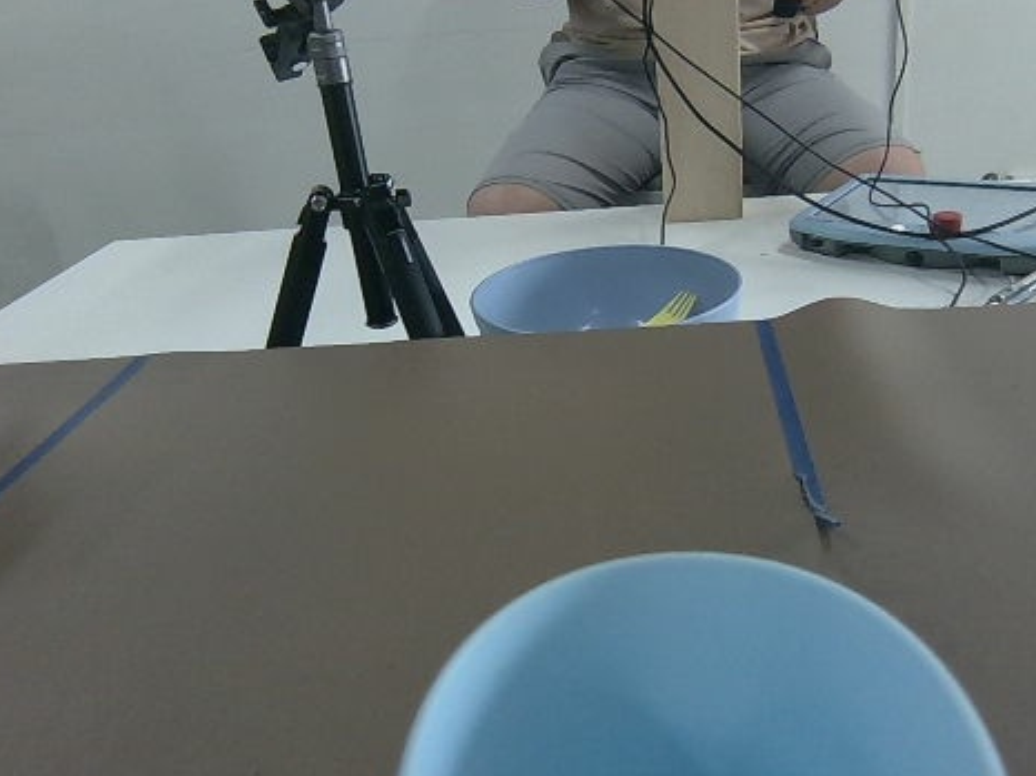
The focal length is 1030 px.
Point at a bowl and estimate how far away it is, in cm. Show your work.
Position in the image: (614, 285)
Edges: (471, 295), (740, 280)
Size in pixels = √((740 - 471)² + (295 - 280)²) = 269 px
Actual size ≈ 19.7 cm
Depth = focal length × actual size / size in pixels = 1030 × 19.7 / 269 = 75.4 cm
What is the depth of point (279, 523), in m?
0.469
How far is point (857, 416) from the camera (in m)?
0.521
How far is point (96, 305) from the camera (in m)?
1.104
